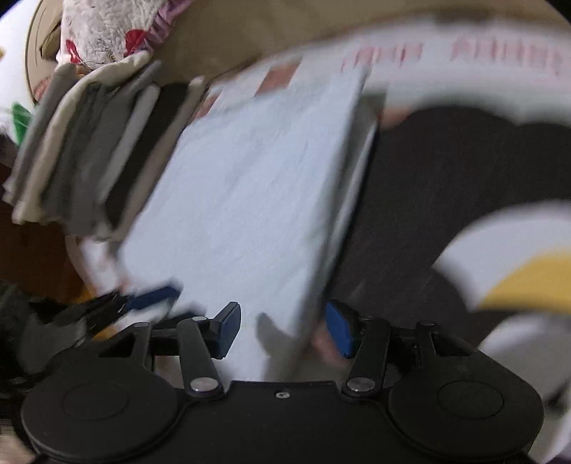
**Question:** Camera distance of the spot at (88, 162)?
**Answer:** ~35.6 cm

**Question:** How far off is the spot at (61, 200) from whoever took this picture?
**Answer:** ~33.8 cm

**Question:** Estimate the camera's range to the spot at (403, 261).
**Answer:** ~15.2 cm

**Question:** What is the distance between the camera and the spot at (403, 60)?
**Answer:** ~19.7 cm

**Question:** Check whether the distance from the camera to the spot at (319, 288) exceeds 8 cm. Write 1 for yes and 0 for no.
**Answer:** 1

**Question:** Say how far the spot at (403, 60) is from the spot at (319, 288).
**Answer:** ~23.4 cm

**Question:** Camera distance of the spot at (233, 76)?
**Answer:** ~44.6 cm

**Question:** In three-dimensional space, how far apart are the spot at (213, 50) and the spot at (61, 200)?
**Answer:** ~40.5 cm

